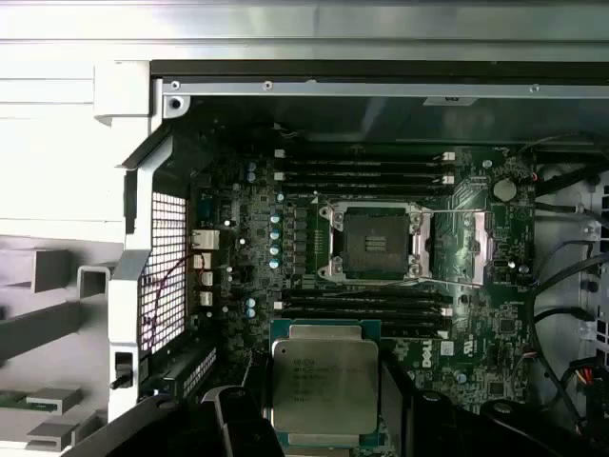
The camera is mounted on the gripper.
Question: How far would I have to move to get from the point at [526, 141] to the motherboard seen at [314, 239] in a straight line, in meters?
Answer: 0.202

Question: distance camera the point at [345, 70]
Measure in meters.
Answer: 0.196

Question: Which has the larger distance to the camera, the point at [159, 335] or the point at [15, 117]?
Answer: point at [15, 117]

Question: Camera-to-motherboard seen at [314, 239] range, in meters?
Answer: 0.346

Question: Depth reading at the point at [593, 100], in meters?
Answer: 0.195

